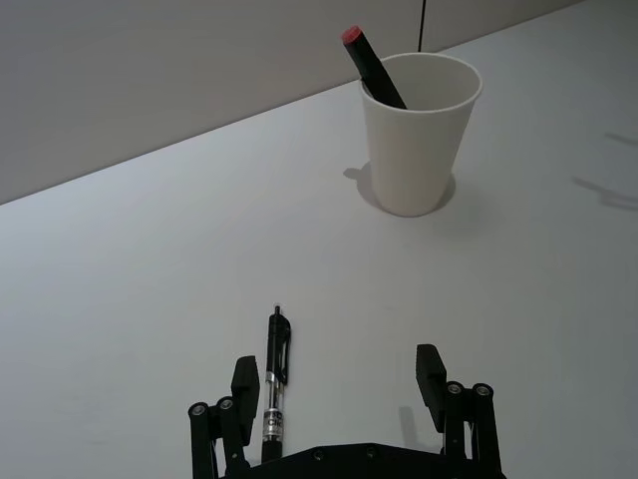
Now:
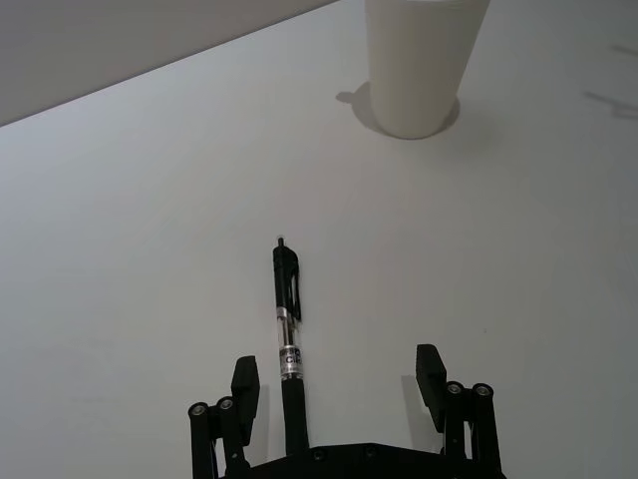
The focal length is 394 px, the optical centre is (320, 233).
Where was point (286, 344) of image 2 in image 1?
[270, 407]
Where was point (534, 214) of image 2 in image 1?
[515, 297]
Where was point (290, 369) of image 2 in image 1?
[271, 431]
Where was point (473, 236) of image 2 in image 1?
[453, 315]
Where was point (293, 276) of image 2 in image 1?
[285, 343]
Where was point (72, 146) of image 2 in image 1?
[110, 207]
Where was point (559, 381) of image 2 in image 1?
[520, 467]
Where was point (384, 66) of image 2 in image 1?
[380, 156]
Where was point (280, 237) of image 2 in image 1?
[277, 305]
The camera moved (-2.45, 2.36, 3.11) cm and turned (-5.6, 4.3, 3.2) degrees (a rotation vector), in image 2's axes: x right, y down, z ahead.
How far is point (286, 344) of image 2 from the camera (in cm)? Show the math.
Match in image 1: (270, 407)
Lens distortion: small
Without the rotation = (270, 407) rotated by (5.6, -4.3, -3.2) degrees = (251, 368)
Parallax in x = 251 - 286 = -35 px
Pixels from centre = 251 - 320 = -69 px
Depth = (focal length * move right - pixels from centre * move ahead) / parallax = (394 * (-2.45) - (-69) * 3.11) / (-35) = (-965.3 - (-214.59)) / (-35) = -750.71 / (-35) = 21.4 cm
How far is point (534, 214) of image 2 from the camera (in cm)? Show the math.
Match in image 1: (515, 297)
Lens distortion: small
Without the rotation = (515, 297) rotated by (5.6, -4.3, -3.2) degrees = (480, 247)
Parallax in x = 480 - 534 = -54 px
Pixels from centre = 480 - 320 = 160 px
Depth = (focal length * move right - pixels from centre * move ahead) / parallax = (394 * (-2.45) - 160 * 3.11) / (-54) = (-965.3 - 497.6) / (-54) = -1462.9 / (-54) = 27.1 cm
